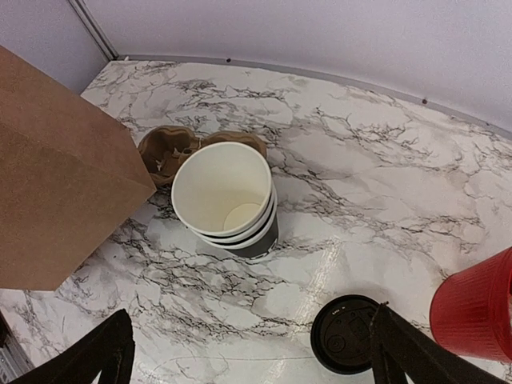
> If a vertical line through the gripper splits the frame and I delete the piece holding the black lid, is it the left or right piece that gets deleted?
right
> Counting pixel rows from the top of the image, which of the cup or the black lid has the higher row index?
the black lid
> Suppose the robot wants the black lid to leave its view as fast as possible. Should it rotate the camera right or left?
left
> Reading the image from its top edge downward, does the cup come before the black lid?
yes
